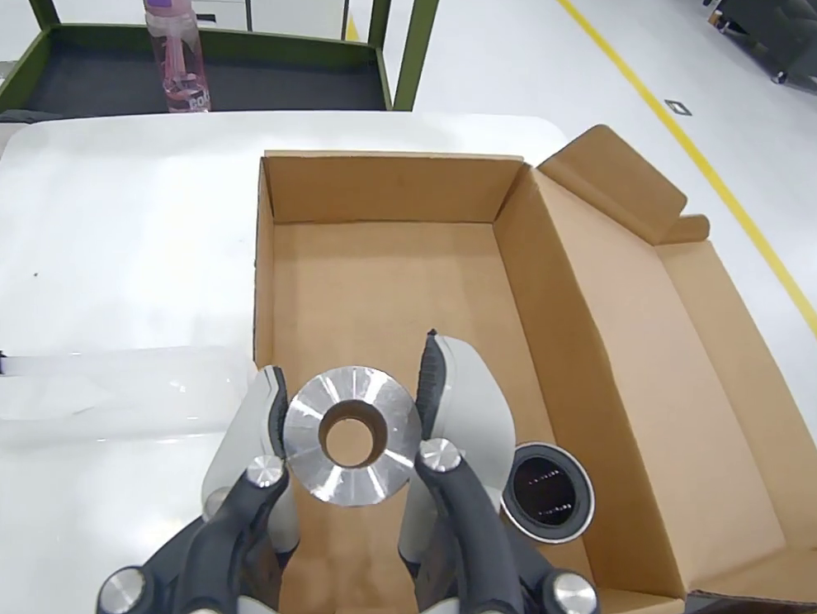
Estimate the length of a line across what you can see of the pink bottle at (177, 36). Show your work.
True size ~ 7.2 cm
Endpoints: (152, 41), (198, 32)
Size in pixels = sqrt((198 - 152)**2 + (41 - 32)**2) = 47 px
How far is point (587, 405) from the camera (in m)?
0.253
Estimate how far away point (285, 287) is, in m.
0.317
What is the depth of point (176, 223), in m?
0.341
